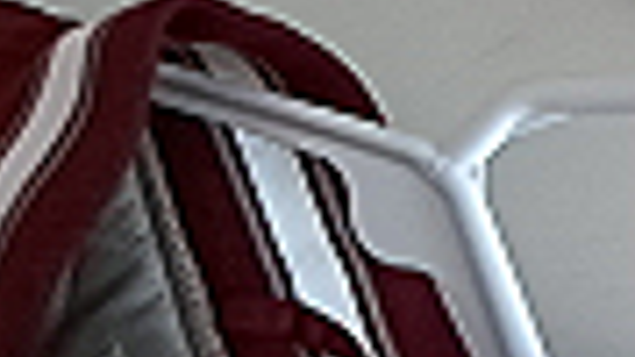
distance from camera to point (552, 82): 17 cm
point (210, 189) camera range: 16 cm
distance camera to point (510, 139): 17 cm
d_depth(point (146, 189), point (3, 217)): 3 cm
distant one of point (424, 217), point (538, 167): Point (538, 167)
